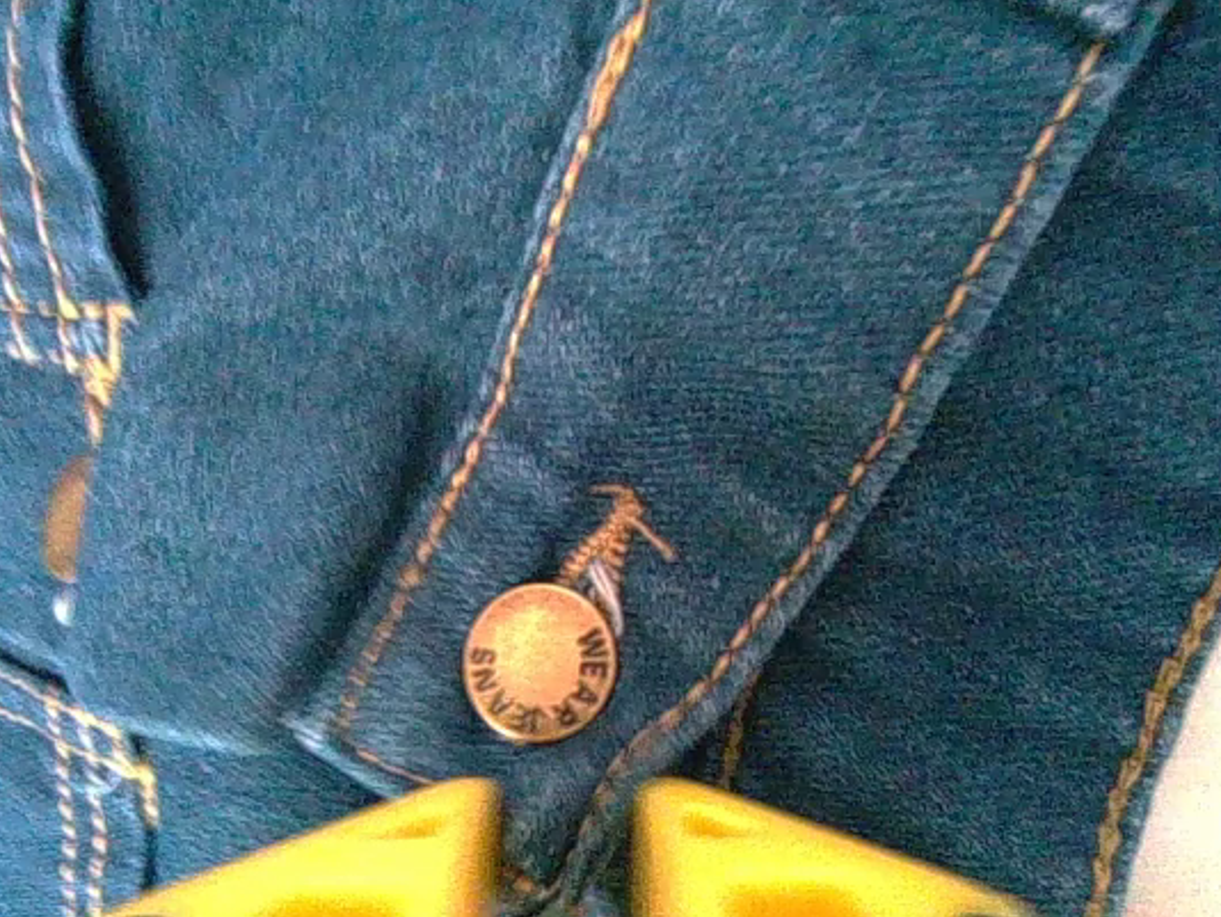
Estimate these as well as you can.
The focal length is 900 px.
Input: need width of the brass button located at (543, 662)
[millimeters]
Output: about 16 mm
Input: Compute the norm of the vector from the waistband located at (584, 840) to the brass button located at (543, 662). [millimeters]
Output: about 18 mm
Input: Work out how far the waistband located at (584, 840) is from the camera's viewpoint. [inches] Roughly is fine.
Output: about 3 in
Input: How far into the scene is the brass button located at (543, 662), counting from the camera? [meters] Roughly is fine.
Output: about 0.09 m
